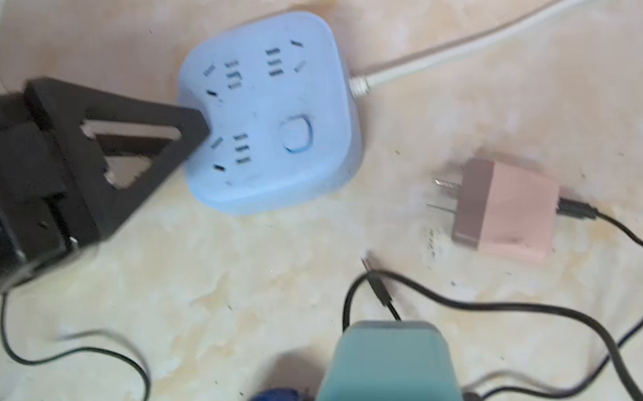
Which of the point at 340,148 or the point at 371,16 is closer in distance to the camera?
the point at 340,148

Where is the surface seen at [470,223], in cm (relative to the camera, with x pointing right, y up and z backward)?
(7.3, -1.0, -21.7)

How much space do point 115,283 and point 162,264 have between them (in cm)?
3.2

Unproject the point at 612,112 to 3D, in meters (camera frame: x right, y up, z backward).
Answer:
(0.158, 0.045, -0.227)

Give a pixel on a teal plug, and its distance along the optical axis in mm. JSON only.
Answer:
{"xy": [384, 365], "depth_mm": 85}

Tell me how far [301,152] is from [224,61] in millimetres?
74

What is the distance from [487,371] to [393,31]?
189mm

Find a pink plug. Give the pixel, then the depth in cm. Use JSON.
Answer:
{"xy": [507, 212], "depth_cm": 21.1}

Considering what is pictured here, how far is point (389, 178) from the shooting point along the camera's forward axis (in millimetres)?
261

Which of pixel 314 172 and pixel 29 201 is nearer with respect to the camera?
pixel 29 201

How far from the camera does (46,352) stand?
0.313 metres

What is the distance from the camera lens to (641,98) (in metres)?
0.223

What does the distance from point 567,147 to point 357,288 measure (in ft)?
0.444

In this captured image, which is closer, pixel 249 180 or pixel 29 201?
pixel 29 201

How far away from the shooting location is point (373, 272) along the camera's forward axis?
0.248m

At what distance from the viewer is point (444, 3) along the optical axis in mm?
270

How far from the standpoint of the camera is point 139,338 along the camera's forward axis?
294 mm

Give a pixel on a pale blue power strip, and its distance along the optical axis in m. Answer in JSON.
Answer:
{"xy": [274, 123], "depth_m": 0.257}

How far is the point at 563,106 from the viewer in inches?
9.29

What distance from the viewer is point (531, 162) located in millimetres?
237
